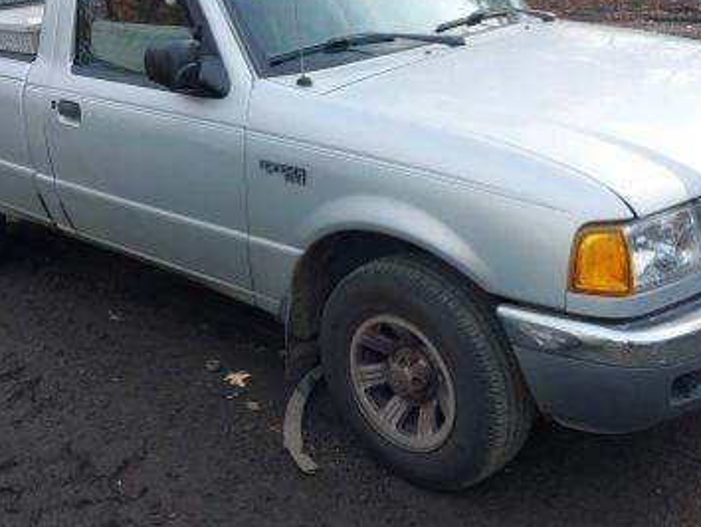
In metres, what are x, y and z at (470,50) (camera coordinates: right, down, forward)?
(0.48, -0.85, 3.95)

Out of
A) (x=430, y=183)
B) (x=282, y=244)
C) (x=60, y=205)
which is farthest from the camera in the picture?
(x=60, y=205)

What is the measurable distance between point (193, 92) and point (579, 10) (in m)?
12.3

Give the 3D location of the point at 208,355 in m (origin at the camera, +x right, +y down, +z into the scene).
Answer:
(-0.65, 0.42, 4.56)

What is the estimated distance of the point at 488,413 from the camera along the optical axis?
311 cm

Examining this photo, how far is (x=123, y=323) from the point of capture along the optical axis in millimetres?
4960

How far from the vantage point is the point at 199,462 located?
3738mm

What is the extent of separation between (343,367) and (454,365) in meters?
0.54

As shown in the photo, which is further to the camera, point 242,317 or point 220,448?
point 242,317

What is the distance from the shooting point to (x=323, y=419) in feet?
13.1

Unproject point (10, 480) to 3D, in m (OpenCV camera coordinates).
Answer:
(-1.26, 0.81, 3.70)

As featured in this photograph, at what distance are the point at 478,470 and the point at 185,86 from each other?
5.68ft

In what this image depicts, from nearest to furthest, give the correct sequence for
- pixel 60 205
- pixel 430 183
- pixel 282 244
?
pixel 430 183 < pixel 282 244 < pixel 60 205

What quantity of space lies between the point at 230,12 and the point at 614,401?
79.4 inches

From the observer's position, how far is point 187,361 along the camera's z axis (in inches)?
178

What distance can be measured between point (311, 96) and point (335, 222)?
47cm

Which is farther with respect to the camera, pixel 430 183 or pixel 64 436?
pixel 64 436

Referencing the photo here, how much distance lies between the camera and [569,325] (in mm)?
2851

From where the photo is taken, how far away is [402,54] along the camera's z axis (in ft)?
12.6

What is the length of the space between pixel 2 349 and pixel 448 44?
2.58m

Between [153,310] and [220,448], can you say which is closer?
[220,448]

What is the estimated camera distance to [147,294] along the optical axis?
17.4 ft

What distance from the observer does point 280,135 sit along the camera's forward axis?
348 cm
